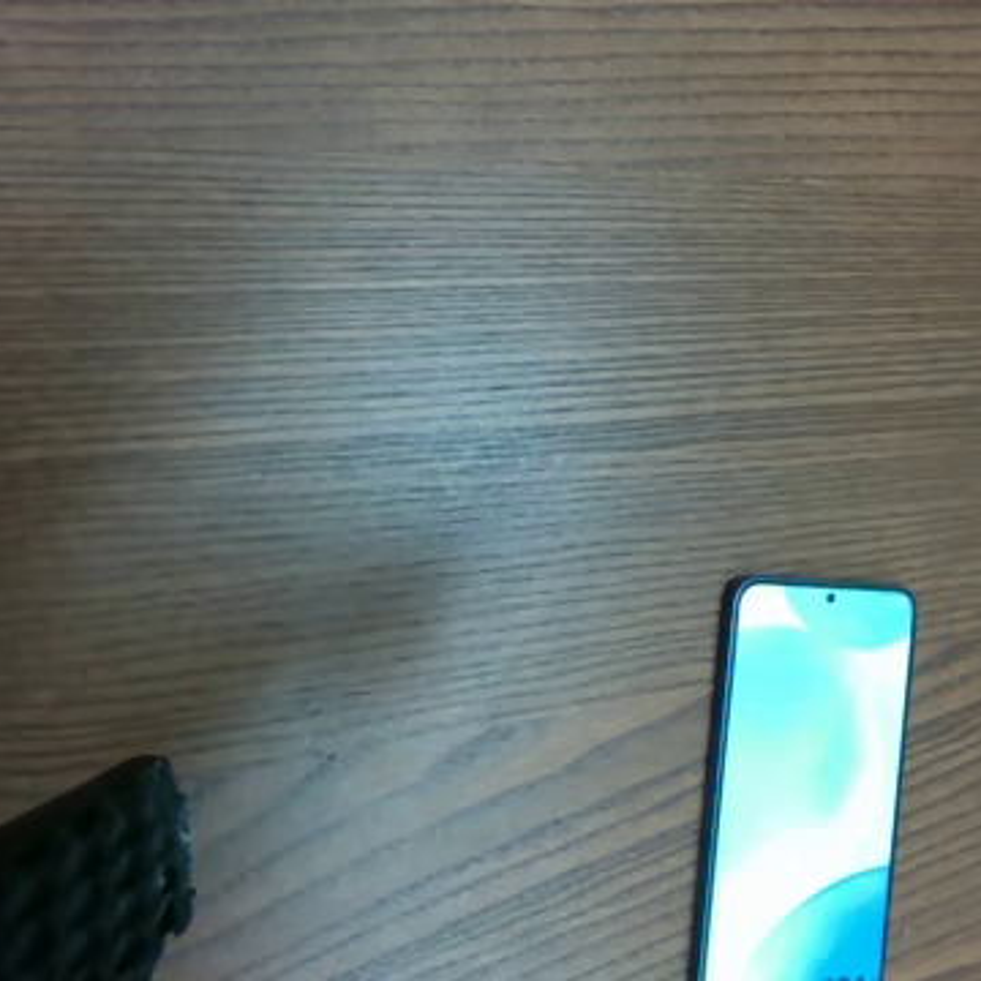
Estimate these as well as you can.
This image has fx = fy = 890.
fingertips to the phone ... 66mm to the right; 166mm down; 153mm forward.
